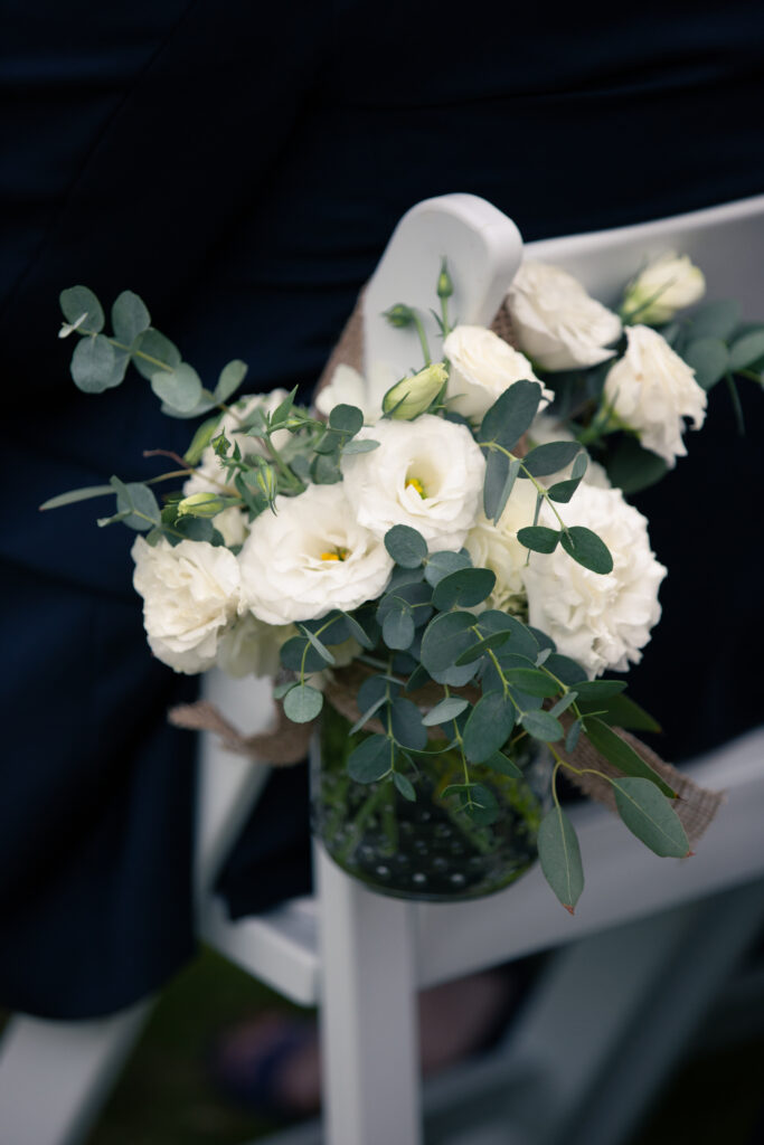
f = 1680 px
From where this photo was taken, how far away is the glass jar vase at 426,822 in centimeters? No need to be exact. Somewhere near 70 cm.
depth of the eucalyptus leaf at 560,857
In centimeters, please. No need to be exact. I'd estimate 60 cm.
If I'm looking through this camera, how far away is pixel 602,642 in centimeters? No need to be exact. Maybe 61 cm.
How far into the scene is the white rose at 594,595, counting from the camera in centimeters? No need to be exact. The camera is 60 cm from the white rose at 594,595.
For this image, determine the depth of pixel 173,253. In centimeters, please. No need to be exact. I'd say 74 cm.
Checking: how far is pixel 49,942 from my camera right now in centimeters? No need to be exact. Approximately 81 cm.
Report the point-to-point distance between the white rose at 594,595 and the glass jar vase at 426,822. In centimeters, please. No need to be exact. Looks like 16 cm.
